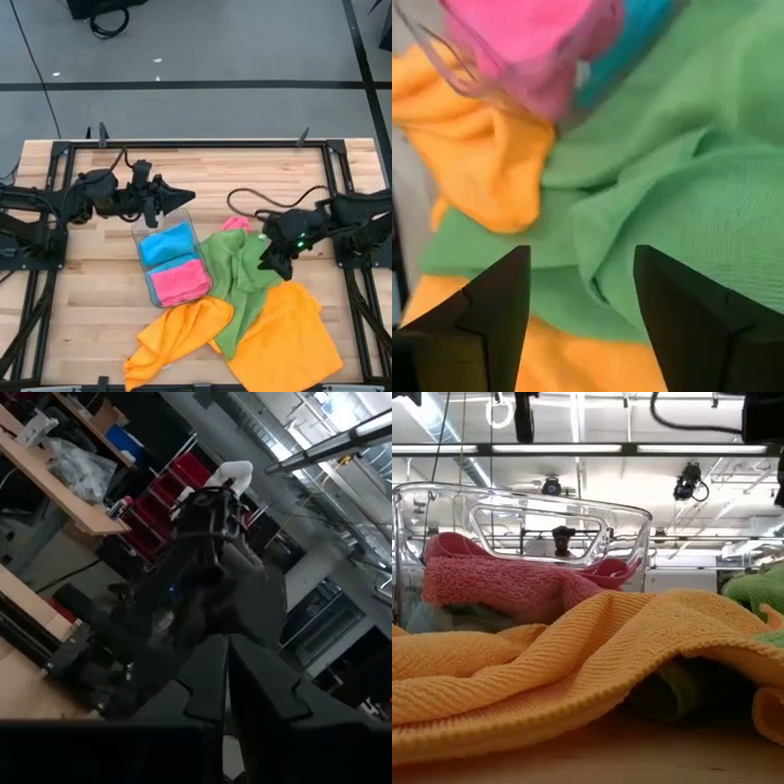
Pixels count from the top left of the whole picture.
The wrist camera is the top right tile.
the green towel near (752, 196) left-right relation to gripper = right
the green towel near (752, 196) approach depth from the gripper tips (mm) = 86
